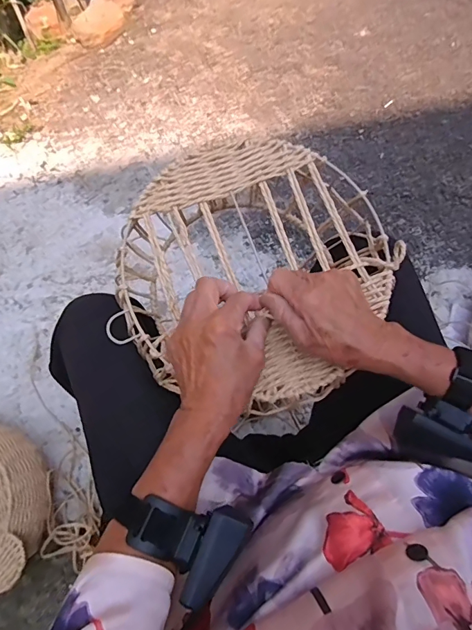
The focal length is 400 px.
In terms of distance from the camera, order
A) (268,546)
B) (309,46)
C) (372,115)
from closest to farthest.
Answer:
(268,546) → (372,115) → (309,46)

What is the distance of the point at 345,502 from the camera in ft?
0.973

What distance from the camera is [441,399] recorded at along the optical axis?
345 millimetres

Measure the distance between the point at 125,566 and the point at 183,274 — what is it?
81.9 centimetres

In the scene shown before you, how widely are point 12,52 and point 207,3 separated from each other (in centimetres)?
81.0

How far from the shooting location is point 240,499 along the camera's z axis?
1.223ft

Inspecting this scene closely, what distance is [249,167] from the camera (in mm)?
445

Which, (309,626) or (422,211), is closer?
(309,626)

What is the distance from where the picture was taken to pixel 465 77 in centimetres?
156.7

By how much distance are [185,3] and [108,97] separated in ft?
2.197

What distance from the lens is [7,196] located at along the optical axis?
3.795 ft

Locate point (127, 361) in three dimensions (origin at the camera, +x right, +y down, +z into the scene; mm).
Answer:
(-116, 49, 429)

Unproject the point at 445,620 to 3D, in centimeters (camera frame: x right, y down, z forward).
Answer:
(10.8, 15.8, 20.8)

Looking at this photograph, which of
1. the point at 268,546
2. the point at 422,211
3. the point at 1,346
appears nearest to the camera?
the point at 268,546

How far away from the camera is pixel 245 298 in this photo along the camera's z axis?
0.363 m

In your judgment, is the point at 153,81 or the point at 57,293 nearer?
the point at 57,293

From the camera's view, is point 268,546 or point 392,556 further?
point 268,546

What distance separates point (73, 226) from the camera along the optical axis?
1113 mm

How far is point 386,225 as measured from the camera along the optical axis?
1172 millimetres

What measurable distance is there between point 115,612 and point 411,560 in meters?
0.188

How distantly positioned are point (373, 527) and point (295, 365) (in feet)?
0.529

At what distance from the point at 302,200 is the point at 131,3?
1.670 metres

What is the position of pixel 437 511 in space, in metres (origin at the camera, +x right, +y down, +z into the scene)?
(0.146, 0.143, 0.292)
